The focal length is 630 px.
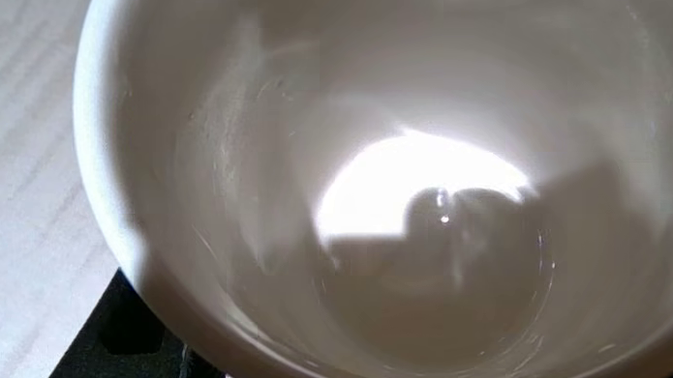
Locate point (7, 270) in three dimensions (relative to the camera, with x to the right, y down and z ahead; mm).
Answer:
(-101, 25, 199)

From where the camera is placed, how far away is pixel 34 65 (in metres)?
0.209

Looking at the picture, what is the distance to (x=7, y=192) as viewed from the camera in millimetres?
205

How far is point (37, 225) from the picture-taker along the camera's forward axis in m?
0.201

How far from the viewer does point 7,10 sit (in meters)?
0.214

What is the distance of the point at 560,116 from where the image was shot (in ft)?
0.403

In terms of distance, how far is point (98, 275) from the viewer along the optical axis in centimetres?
19.6

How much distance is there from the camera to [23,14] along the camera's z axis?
21.3 centimetres

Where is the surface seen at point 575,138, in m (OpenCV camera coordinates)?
(0.047, -0.010, 0.121)

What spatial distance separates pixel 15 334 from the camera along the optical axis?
0.638ft

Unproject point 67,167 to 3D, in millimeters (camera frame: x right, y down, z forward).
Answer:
(-85, -7, 204)

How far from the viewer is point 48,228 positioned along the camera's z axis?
20.1cm
